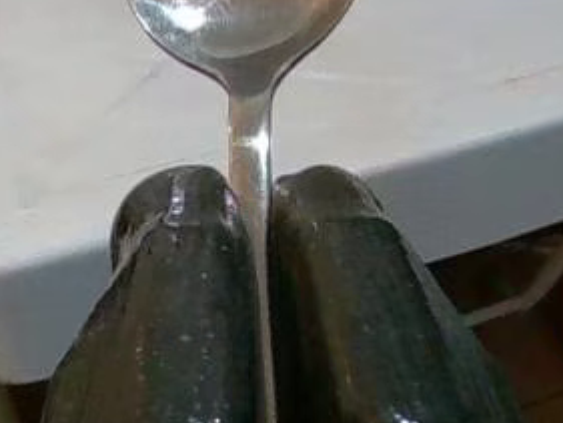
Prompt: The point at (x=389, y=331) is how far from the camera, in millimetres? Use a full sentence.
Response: From where the picture was taken, the point at (x=389, y=331) is about 66 millimetres away.

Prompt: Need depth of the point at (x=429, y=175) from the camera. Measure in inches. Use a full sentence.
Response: The depth of the point at (x=429, y=175) is 9.9 inches.

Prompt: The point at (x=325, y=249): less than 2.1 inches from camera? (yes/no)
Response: no

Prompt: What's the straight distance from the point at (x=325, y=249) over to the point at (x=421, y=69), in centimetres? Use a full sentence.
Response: The point at (x=325, y=249) and the point at (x=421, y=69) sit about 24.2 centimetres from each other.

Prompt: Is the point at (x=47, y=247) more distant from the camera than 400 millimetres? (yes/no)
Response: no

